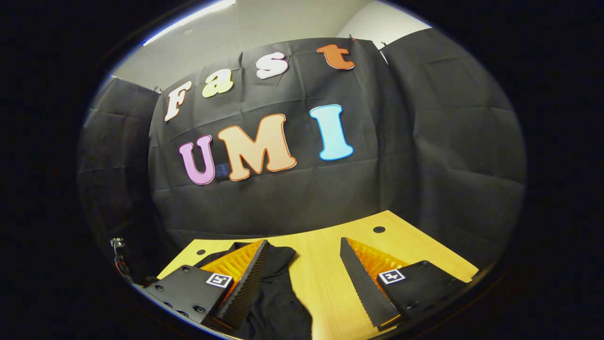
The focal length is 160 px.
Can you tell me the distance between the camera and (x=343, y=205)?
0.733m

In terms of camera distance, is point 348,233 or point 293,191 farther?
point 293,191

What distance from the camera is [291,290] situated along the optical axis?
1.113 ft

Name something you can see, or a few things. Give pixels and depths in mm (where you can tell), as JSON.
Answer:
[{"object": "tabletop", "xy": [325, 264], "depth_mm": 439}, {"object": "black cloth wall", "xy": [424, 156], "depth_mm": 626}, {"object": "pale ceiling", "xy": [283, 19]}, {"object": "garment", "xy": [278, 302]}]

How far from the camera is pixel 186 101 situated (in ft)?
2.263

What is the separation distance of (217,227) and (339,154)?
82.4 centimetres

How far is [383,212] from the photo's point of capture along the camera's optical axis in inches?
27.40

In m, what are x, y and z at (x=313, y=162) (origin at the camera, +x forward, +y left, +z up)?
(0.713, -0.067, 0.117)

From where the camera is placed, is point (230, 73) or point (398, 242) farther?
point (230, 73)

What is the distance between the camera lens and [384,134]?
0.655m

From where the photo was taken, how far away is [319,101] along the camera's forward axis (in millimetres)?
655

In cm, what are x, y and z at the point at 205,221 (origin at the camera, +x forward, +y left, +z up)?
(81.6, 57.9, -26.0)

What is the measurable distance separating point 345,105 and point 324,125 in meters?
0.167

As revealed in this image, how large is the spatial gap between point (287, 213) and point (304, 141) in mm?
407

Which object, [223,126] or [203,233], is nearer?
[223,126]

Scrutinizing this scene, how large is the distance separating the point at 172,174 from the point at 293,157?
833 mm

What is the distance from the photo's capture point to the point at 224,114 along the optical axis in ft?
2.295

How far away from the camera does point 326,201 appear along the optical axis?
73.9 centimetres
